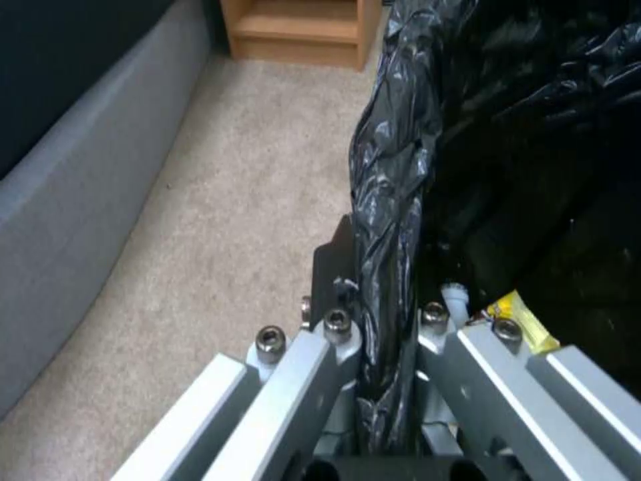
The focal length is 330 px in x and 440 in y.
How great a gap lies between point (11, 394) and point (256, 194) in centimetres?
41.6

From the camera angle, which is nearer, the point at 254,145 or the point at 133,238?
the point at 133,238

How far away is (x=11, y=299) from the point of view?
0.39m

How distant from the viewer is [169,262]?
553mm

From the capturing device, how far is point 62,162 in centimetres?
43.2

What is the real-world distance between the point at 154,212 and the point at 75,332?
0.676 feet

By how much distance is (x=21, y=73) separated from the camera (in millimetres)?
402

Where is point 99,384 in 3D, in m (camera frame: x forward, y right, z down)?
(0.440, -0.305, 0.151)

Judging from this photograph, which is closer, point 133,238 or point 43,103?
point 43,103

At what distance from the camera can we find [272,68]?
0.89 meters

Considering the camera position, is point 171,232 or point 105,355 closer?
point 105,355

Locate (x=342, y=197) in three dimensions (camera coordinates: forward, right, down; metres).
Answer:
(0.607, 0.042, -0.059)

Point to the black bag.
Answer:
[391,201]

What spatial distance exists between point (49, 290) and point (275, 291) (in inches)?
12.17

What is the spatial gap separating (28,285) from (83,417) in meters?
0.14

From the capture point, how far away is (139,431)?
0.41 meters

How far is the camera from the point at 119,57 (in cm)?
55.3

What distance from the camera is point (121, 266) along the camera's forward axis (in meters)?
0.55
